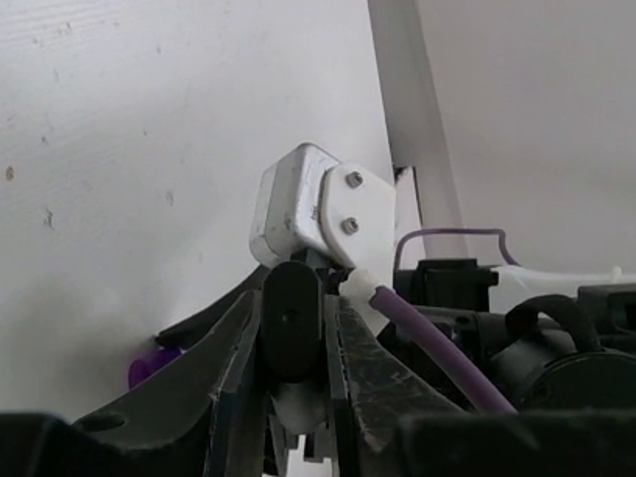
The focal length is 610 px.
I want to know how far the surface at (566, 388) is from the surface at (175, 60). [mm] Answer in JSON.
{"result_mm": 279}
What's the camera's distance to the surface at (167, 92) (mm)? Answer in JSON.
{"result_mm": 350}
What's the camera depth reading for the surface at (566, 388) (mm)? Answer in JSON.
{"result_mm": 190}
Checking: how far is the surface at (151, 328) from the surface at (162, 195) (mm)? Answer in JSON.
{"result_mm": 74}
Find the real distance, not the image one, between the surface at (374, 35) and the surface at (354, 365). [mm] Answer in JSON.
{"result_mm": 778}
